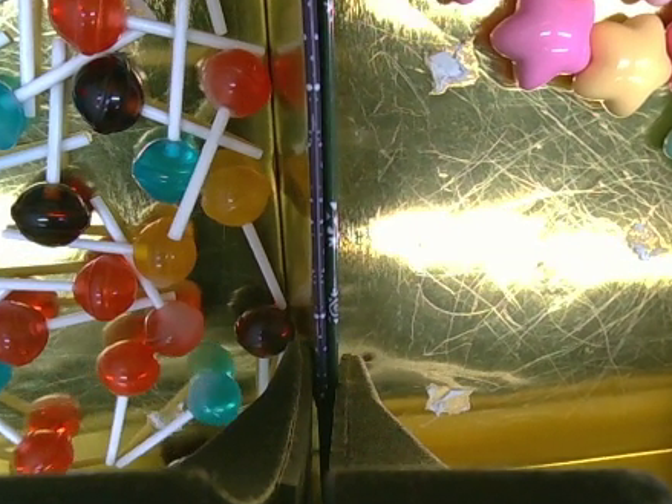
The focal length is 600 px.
> what's the real distance the tin at (513, 224) to point (530, 31)
Use a full sentence. It may not be in the frame, in which case answer 'missing'.
The 3D distance between the tin at (513, 224) and point (530, 31) comes to 0.053 m.
> Depth estimate for point (473, 382), please. Use a full sentence.
From where the picture was taken, point (473, 382) is about 0.189 m away.
> Between point (626, 167) and point (508, 391), what's closest to the camera? Use a full sentence.
For point (626, 167) versus point (508, 391), closer to the camera is point (626, 167).
> Find any lollipops and give the pixel. It may not be in the frame, in which case answer 'missing'.
(51, 215)
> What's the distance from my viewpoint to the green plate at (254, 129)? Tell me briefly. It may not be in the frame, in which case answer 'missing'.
missing
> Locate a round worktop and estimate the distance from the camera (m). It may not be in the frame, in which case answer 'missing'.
missing
